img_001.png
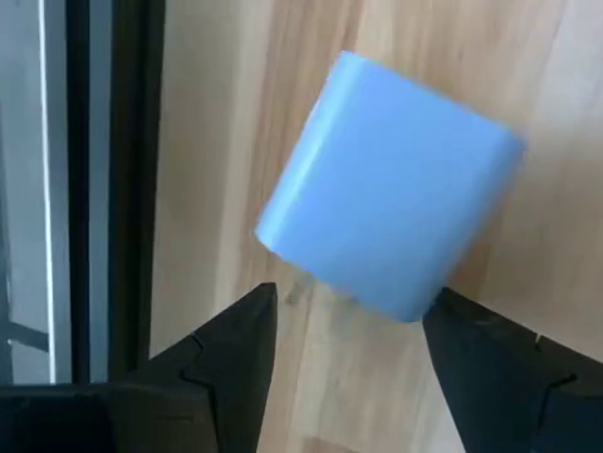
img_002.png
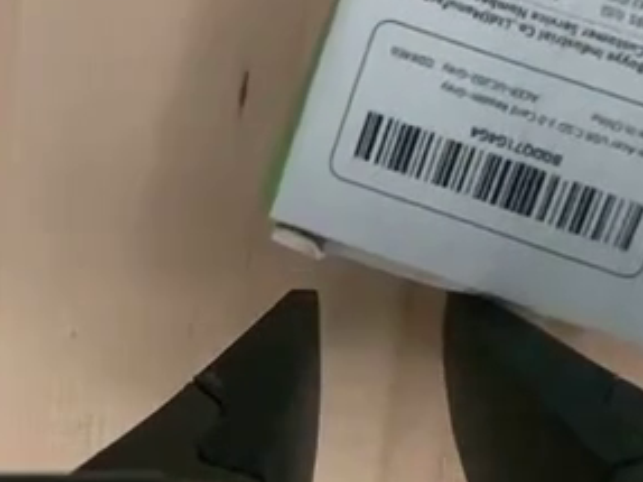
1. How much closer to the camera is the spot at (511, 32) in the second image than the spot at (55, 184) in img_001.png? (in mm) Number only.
26
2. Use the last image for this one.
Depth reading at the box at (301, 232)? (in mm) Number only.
98
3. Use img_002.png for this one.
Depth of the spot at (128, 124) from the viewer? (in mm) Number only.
108
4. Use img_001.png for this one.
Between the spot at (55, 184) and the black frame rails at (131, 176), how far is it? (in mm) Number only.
19
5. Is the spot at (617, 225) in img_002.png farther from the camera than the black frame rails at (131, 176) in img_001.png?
No
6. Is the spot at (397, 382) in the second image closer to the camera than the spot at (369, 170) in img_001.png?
No
